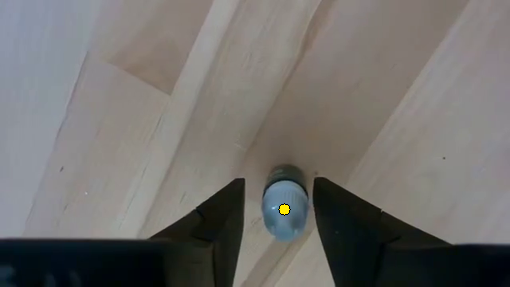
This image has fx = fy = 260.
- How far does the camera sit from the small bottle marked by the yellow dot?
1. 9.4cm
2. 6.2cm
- 1
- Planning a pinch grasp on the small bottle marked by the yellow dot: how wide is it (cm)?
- 1.8cm
